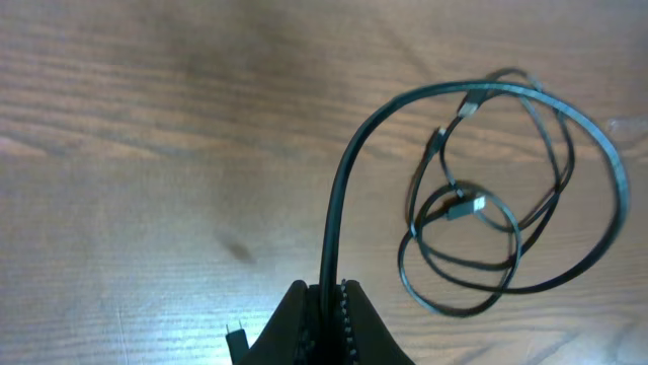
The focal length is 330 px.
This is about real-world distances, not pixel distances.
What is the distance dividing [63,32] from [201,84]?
0.335 feet

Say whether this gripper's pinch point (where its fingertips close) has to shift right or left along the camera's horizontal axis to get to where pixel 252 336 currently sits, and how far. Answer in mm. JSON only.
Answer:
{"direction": "left", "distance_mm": 57}

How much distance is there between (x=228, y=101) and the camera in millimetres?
268

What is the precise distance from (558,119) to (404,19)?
0.205 meters

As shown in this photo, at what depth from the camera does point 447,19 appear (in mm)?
332

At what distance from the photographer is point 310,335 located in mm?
79

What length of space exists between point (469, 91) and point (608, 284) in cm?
26.5

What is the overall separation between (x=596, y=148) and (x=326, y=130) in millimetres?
321

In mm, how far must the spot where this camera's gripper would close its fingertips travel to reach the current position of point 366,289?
202

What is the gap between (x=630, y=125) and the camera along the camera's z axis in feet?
1.279

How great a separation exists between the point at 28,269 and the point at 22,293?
16 mm

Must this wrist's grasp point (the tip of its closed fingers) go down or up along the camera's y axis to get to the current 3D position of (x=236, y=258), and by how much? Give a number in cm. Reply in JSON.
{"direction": "down", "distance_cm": 2.5}

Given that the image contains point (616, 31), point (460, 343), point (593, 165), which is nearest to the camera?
point (460, 343)

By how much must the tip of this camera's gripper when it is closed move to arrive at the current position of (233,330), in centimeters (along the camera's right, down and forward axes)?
(-7.2, 8.0, 15.9)

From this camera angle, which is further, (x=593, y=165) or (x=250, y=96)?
(x=593, y=165)

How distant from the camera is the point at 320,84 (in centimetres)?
29.0

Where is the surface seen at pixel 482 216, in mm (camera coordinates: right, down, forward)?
(153, 33, 323)

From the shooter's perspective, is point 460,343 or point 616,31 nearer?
point 460,343

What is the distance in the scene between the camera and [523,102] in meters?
0.350

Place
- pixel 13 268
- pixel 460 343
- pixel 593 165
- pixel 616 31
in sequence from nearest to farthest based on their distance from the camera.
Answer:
pixel 13 268, pixel 460 343, pixel 593 165, pixel 616 31

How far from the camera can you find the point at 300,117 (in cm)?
28.3

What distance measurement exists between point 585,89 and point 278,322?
45.7cm

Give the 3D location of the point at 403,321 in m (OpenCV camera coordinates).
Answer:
(0.068, 0.124, 0.292)

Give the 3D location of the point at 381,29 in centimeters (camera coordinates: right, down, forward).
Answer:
(5.2, -14.5, 31.1)

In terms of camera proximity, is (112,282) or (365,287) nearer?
(112,282)

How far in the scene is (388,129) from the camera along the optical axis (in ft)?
0.997

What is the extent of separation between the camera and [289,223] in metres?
0.273
